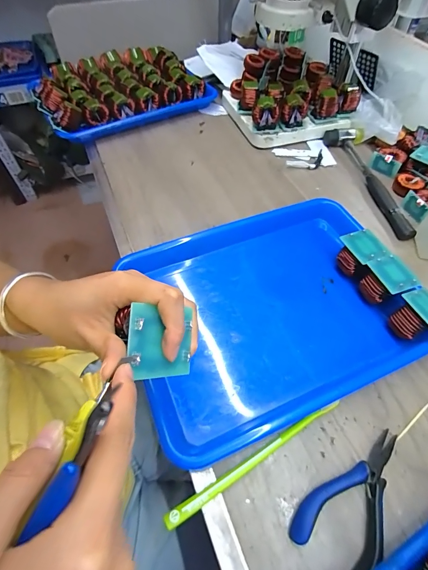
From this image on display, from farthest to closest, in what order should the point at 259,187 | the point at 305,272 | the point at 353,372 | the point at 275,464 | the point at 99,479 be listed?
the point at 259,187
the point at 305,272
the point at 353,372
the point at 275,464
the point at 99,479

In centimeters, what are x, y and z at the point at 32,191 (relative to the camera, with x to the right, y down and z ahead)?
(-91.8, -47.5, 158.0)

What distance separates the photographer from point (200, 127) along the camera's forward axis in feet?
2.043

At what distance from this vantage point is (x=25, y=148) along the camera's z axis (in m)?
1.477

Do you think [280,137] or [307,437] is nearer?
[307,437]

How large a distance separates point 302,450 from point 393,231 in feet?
1.122

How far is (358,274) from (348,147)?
0.327 metres

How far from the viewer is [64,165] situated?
160.2 cm

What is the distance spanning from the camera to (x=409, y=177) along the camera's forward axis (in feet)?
1.656

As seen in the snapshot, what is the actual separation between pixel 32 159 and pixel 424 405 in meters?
1.786

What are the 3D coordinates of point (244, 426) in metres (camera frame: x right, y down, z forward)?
(0.030, 0.135, 0.290)

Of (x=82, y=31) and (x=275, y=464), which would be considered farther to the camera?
(x=82, y=31)

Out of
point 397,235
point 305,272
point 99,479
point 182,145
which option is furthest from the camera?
point 182,145

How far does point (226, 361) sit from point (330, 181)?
1.247 feet

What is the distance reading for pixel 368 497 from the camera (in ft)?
0.851

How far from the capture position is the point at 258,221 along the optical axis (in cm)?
42.9

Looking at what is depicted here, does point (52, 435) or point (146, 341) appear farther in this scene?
point (146, 341)

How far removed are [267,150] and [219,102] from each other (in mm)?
226

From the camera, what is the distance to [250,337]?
0.348 meters

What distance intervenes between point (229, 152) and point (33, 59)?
1.324 m

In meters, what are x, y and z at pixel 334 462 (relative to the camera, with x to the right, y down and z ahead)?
(0.111, 0.163, 0.278)

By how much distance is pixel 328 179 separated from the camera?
533mm

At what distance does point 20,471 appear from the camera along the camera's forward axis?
0.121 metres
